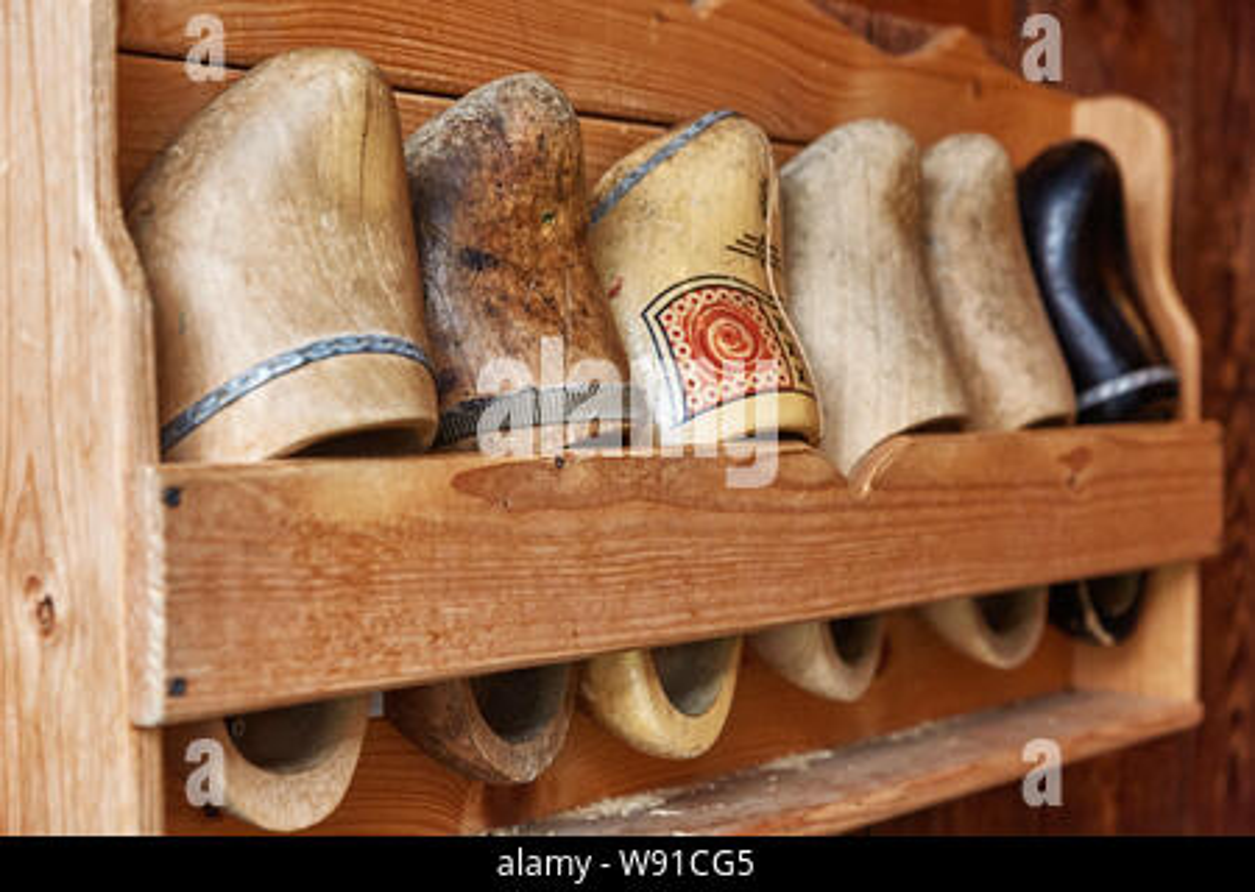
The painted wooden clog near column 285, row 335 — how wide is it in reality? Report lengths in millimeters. 103
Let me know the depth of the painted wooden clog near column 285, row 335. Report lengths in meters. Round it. 0.84
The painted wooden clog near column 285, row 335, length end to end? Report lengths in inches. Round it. 12
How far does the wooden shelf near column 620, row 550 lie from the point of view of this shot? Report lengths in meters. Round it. 0.91
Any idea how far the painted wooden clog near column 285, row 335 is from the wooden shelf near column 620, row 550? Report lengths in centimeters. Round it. 17
